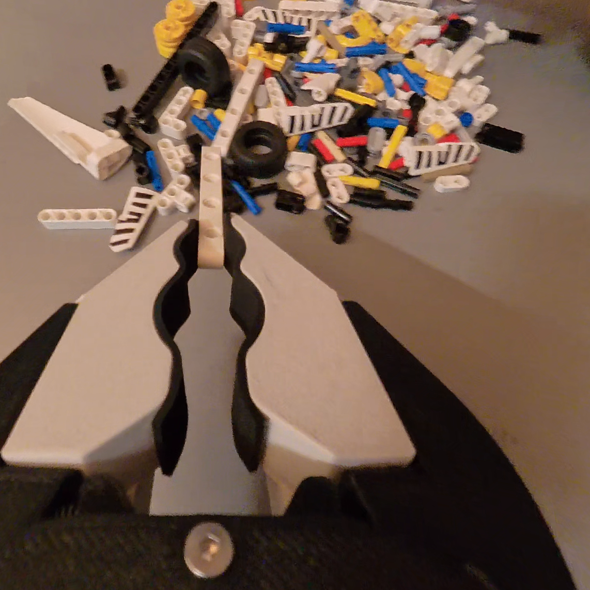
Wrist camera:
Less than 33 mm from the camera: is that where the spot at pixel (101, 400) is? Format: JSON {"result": false}
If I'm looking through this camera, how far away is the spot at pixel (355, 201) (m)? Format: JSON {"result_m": 0.220}
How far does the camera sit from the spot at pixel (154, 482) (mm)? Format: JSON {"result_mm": 165}
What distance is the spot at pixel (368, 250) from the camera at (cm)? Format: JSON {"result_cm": 21.5}
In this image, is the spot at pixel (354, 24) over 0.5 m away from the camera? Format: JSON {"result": false}
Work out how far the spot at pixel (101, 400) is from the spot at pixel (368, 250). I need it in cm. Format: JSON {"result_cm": 16.6}
